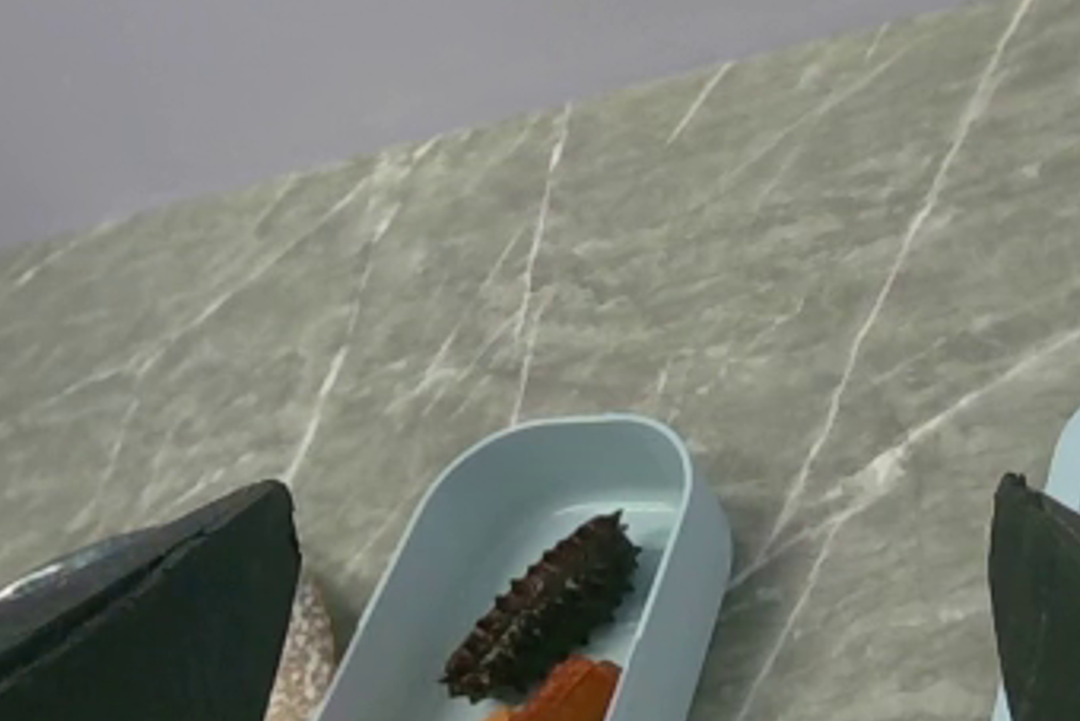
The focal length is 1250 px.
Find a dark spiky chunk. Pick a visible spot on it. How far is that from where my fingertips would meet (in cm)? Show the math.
Where the fingertips would meet: pixel (633, 517), depth ≈ 14.9 cm
Dark spiky chunk: pixel (573, 589), depth ≈ 37.9 cm
Ahead = object depth − fingertip depth = 37.9 − 14.9 = 23.0 cm
Right of the fingertips ≈ -2.7 cm
Down from the fingertips ≈ 5.0 cm
Straight-line distance = √(ahead² + right² + down²) = √(23.0² + (-2.7)² + 5.0²) = 23.7 cm
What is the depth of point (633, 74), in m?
0.643
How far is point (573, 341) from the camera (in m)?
0.513
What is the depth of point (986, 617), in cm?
34.6
